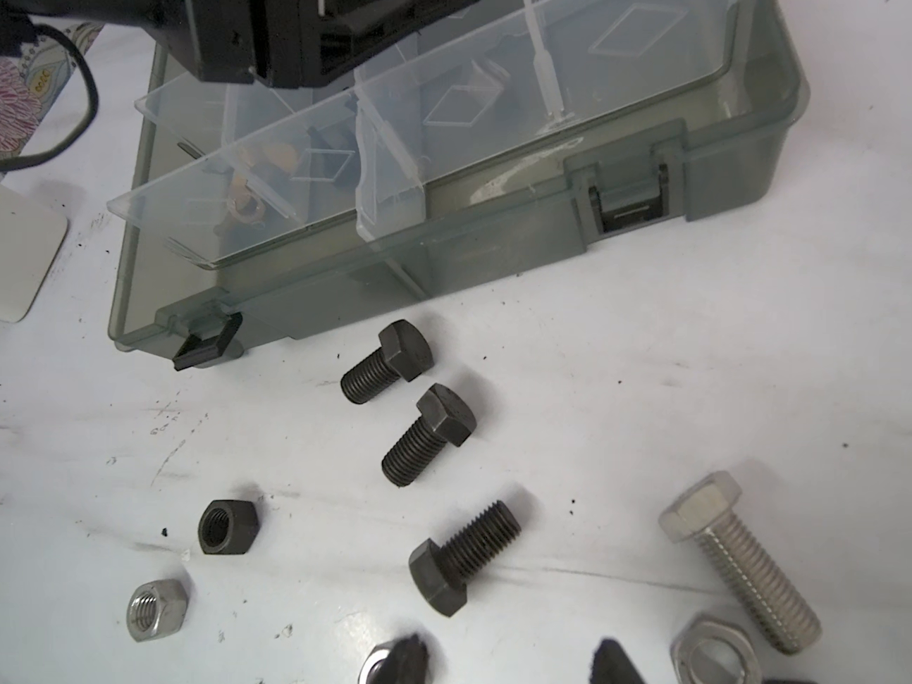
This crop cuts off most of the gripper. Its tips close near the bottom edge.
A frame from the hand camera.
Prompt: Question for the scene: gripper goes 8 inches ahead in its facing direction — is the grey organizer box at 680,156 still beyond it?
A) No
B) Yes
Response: A) No

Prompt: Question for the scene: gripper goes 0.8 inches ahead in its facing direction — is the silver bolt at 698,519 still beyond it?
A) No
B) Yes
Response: B) Yes

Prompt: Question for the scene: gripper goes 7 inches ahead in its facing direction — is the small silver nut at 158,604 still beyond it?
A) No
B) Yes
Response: A) No

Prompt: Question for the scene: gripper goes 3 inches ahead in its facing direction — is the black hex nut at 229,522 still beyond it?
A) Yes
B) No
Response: A) Yes

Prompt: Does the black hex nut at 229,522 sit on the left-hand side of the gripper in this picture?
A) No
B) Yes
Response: B) Yes

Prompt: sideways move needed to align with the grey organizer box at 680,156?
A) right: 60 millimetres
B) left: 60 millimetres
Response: A) right: 60 millimetres

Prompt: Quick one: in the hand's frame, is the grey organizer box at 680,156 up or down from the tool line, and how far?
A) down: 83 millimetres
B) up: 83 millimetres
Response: B) up: 83 millimetres

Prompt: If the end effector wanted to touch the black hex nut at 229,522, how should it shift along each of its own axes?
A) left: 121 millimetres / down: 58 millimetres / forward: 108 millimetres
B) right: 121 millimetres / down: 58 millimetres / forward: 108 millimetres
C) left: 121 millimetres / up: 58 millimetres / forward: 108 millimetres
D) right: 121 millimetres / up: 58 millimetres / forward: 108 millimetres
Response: A) left: 121 millimetres / down: 58 millimetres / forward: 108 millimetres

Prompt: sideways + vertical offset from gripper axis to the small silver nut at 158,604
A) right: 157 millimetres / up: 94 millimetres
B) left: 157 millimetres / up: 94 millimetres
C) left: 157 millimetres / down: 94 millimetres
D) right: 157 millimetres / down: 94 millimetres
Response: C) left: 157 millimetres / down: 94 millimetres

